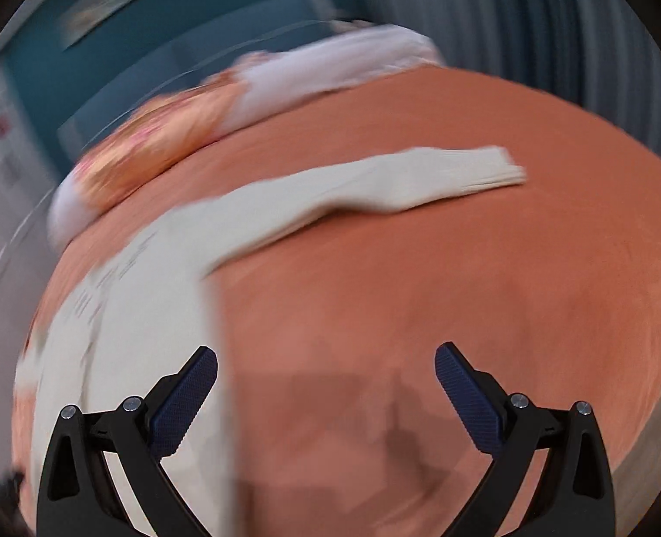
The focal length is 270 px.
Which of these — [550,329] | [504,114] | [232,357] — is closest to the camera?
[550,329]

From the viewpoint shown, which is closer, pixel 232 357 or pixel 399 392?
pixel 399 392

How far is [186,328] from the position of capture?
0.23 meters

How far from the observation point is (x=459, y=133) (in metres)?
0.35

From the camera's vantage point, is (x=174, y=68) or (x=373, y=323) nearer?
(x=373, y=323)

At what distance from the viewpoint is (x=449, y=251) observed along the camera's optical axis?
0.21 m

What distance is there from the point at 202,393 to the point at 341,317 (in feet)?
0.43

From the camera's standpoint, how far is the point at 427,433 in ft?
0.44

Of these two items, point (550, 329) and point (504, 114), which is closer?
point (550, 329)

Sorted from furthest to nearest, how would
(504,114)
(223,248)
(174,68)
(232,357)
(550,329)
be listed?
(174,68) → (504,114) → (223,248) → (232,357) → (550,329)

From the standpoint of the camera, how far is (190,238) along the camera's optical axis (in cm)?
33.6

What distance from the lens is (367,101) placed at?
1.887 feet

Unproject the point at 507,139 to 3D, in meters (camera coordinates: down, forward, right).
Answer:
(-0.197, 0.308, 0.275)

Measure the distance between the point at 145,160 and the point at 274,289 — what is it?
77.0cm

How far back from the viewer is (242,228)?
1.006 ft

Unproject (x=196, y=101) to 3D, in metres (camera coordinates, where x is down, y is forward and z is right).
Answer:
(-0.512, 0.621, -0.407)

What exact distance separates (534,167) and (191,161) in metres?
0.86

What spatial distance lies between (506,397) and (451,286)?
139 millimetres

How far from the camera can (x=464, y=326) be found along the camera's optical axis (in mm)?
170

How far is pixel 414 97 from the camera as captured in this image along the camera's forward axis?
524mm

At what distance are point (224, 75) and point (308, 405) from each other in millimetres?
1564

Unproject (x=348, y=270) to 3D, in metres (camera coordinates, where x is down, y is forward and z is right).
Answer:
(0.002, 0.236, 0.016)

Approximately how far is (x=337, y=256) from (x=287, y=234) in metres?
0.07
